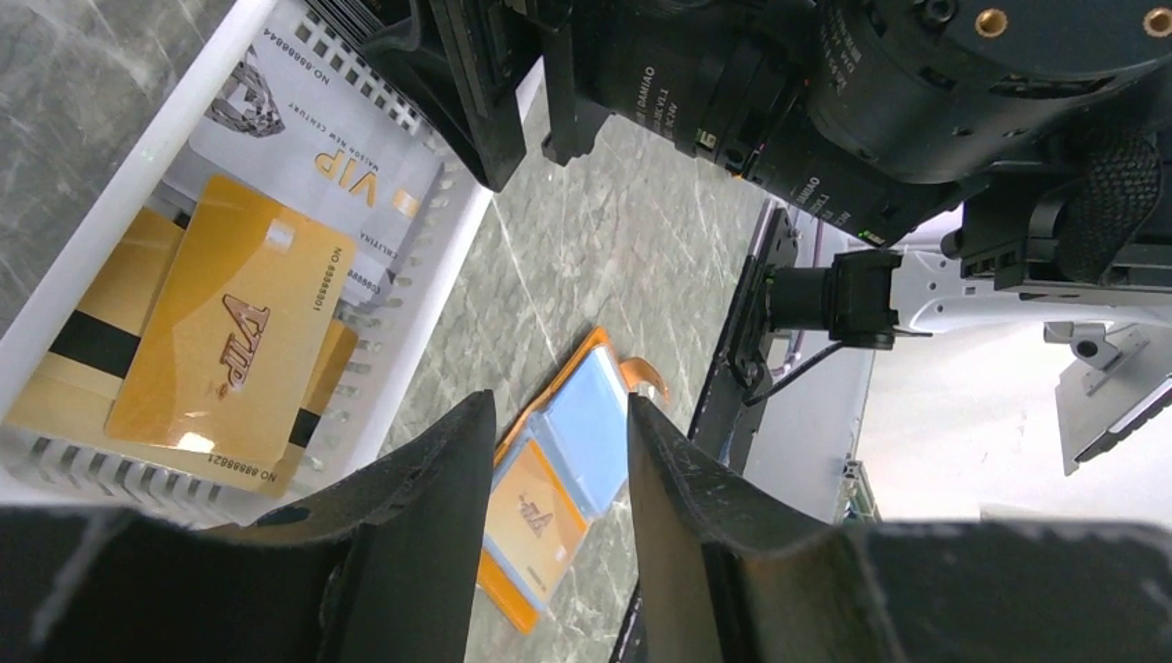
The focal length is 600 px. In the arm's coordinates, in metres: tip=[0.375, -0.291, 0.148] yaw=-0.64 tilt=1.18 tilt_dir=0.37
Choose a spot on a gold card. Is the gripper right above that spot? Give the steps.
Gold card: pixel (217, 379)
Where the gripper would land: (320, 381)
Gap right in the image ≈ -0.035 m
Gap up in the image ≈ 0.002 m
Image right, in the arm's axes = (cos(yaw), sin(yaw)) = (cos(-0.64), sin(-0.64)) = (0.802, -0.597)
Image up, in the arm's axes = (-sin(yaw), cos(yaw)) = (0.597, 0.802)
Move = gap right * image right + gap up * image up = -0.035 * (0.802, -0.597) + 0.002 * (0.597, 0.802) = (-0.027, 0.022) m
Target = tip + move = (0.375, -0.291) + (-0.027, 0.022) = (0.348, -0.269) m
Length of the move = sqrt((-0.027)^2 + 0.022^2) = 0.035 m
Lined up (within 0.02 m)? 0.035 >= 0.02, so no
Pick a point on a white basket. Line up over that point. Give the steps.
White basket: pixel (54, 470)
Where the gripper would land: (320, 381)
Gap right in the image ≈ -0.072 m
Gap up in the image ≈ -0.024 m
Image right, in the arm's axes = (cos(yaw), sin(yaw)) = (cos(-0.64), sin(-0.64)) = (0.802, -0.597)
Image up, in the arm's axes = (-sin(yaw), cos(yaw)) = (0.597, 0.802)
Move = gap right * image right + gap up * image up = -0.072 * (0.802, -0.597) + (-0.024) * (0.597, 0.802) = (-0.072, 0.024) m
Target = tip + move = (0.375, -0.291) + (-0.072, 0.024) = (0.303, -0.267) m
Length of the move = sqrt((-0.072)^2 + 0.024^2) = 0.076 m
Already lined up (within 0.02 m)? 0.076 >= 0.02, so no
